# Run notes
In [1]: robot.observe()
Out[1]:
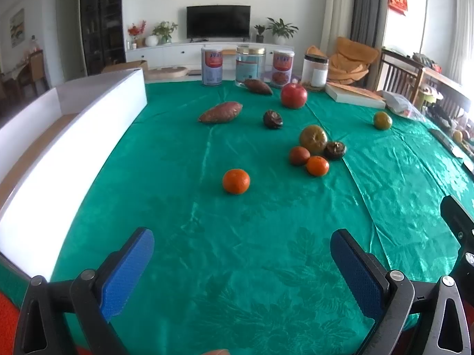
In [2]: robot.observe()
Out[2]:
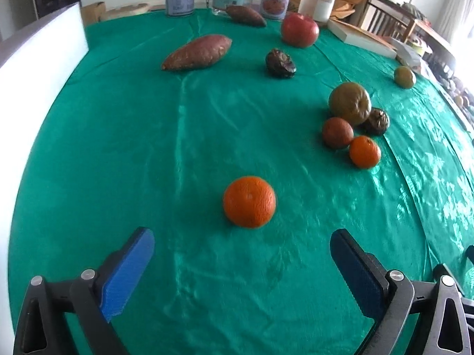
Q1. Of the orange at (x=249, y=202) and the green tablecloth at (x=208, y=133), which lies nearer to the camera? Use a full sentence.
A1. Looking at the orange at (x=249, y=202) and the green tablecloth at (x=208, y=133), the camera sits closer to the orange.

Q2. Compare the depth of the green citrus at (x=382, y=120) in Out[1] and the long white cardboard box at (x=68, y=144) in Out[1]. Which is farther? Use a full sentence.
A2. Ranking the green citrus at (x=382, y=120) in Out[1] and the long white cardboard box at (x=68, y=144) in Out[1] by depth, the farther comes out as the green citrus.

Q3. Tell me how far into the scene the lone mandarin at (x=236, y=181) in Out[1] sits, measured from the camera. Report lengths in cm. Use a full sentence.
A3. The z-distance from the camera to the lone mandarin at (x=236, y=181) in Out[1] is 26.9 centimetres.

